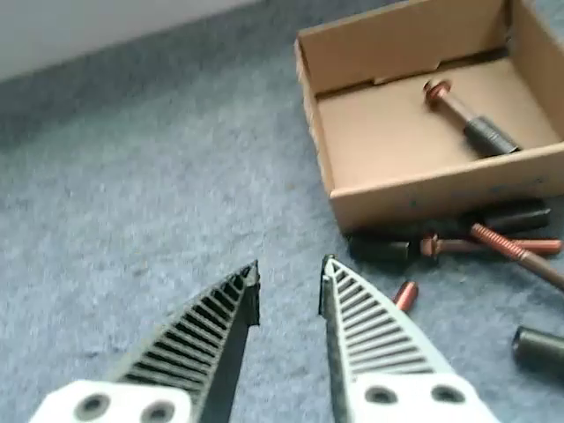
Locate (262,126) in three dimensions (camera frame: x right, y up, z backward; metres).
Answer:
(-0.016, 0.071, -0.330)

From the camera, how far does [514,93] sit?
0.917 ft

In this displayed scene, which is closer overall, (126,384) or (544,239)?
(126,384)

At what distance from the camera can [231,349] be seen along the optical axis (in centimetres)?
10.0

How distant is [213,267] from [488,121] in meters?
0.204

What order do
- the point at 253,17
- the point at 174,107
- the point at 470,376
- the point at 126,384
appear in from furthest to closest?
the point at 253,17
the point at 174,107
the point at 470,376
the point at 126,384

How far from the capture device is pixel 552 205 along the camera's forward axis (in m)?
0.234

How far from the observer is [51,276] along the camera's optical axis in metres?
0.308

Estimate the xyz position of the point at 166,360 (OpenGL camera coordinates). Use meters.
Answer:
(-0.026, -0.033, -0.088)

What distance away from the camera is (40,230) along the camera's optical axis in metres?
0.337

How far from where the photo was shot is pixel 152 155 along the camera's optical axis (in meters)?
0.347

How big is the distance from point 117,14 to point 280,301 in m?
0.372

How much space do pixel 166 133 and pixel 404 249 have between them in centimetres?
23.6

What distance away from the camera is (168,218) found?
306mm

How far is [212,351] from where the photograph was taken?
91 millimetres

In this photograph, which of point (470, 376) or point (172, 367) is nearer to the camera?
point (172, 367)

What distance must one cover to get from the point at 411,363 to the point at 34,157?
418 millimetres

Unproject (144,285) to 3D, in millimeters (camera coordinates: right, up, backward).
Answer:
(-97, -52, -281)

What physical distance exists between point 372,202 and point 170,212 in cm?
16.2

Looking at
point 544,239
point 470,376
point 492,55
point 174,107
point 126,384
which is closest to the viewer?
point 126,384

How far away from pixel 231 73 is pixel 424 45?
6.82 inches

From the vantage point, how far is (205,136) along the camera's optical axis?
342 mm

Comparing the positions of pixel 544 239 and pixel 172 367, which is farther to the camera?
pixel 544 239
